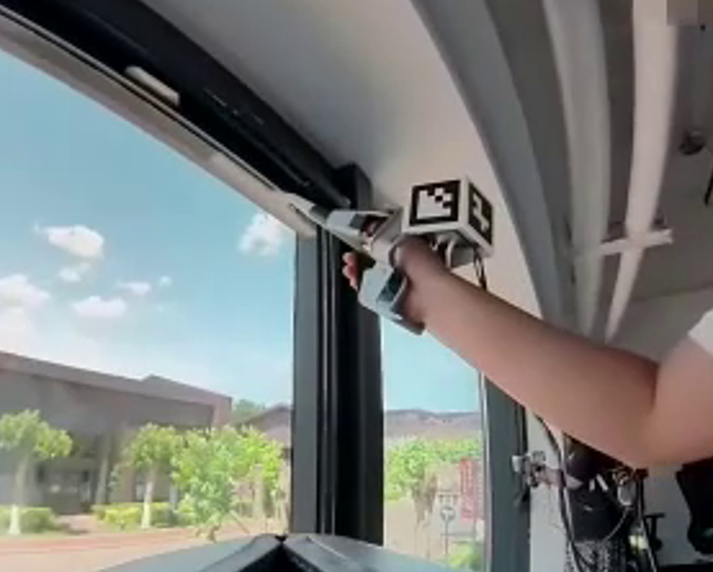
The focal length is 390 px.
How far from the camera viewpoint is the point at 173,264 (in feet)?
1.630

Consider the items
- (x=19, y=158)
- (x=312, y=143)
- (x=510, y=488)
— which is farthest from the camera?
(x=510, y=488)

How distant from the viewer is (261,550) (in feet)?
0.274

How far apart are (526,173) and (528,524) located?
2387 mm

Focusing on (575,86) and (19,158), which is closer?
(19,158)

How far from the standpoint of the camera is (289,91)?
0.665 meters

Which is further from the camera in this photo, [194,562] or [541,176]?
[541,176]

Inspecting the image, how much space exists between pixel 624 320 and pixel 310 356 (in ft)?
11.099

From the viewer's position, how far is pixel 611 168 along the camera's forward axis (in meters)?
1.298

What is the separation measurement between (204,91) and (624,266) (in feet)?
6.905

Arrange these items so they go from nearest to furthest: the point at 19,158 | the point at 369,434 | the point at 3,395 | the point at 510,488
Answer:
the point at 3,395, the point at 19,158, the point at 369,434, the point at 510,488

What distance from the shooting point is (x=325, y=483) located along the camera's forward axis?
22.35 inches

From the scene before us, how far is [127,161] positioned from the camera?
0.462 m

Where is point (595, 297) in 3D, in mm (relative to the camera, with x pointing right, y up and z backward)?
(1392, -36, -2178)

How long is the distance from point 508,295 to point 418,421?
694mm

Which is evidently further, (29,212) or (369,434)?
(369,434)

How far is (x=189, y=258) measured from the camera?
0.524m

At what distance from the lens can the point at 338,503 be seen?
56.5 cm

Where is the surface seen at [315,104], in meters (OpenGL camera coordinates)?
(-0.067, 0.335, -0.697)

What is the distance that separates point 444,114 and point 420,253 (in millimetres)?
449

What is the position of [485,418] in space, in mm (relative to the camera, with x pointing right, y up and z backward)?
(706, -689, -2011)

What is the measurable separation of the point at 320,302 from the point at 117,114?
44.1 centimetres

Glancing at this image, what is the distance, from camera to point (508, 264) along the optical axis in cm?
132.2
